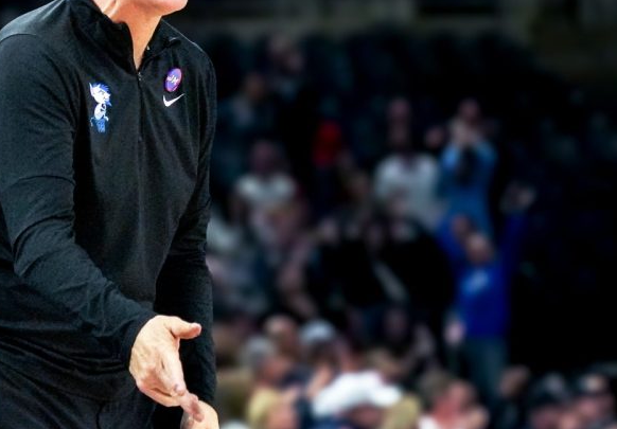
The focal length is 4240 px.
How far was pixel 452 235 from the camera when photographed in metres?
28.6

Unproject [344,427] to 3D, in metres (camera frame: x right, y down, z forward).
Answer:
(0.18, 1.07, 21.33)

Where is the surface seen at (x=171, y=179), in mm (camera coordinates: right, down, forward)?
(-215, -55, 6618)

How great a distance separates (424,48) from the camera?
3496cm

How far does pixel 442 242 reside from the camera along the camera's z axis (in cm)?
2871

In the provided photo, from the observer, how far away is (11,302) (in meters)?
6.33

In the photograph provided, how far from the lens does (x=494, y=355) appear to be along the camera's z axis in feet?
90.4

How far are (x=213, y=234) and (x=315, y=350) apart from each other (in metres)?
4.62

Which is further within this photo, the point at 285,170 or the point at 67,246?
the point at 285,170

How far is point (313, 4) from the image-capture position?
3559 centimetres

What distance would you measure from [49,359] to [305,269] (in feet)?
69.9

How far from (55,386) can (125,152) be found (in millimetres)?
388

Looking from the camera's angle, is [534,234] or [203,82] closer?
[203,82]

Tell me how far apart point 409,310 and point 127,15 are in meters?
20.8

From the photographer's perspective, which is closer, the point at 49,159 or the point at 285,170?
the point at 49,159

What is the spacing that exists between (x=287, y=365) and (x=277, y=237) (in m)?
5.26

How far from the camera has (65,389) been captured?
6347mm

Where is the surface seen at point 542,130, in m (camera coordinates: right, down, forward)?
(1.86, -0.67, 33.68)

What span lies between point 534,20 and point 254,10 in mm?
2413

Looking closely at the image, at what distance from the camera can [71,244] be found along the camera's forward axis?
6.03 meters

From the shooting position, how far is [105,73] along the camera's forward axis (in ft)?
21.3
